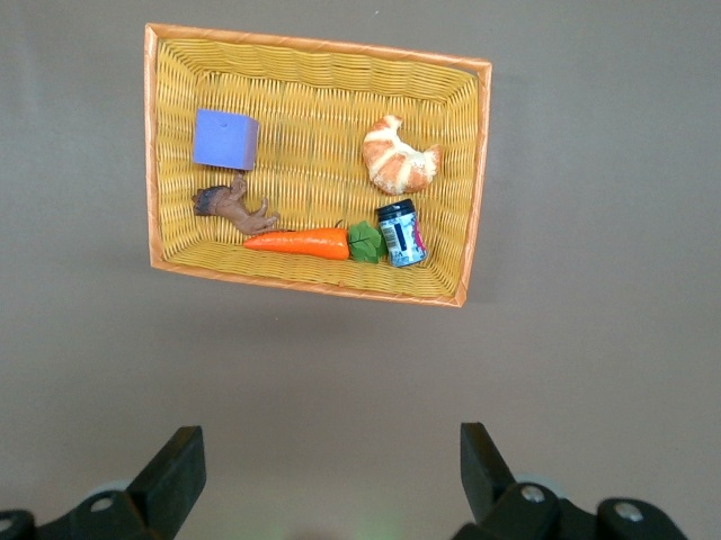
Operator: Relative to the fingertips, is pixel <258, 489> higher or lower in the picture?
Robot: lower
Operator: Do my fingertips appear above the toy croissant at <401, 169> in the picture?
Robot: no
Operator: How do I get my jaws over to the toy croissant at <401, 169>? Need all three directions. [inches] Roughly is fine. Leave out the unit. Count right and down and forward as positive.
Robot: (2, -6, 15)
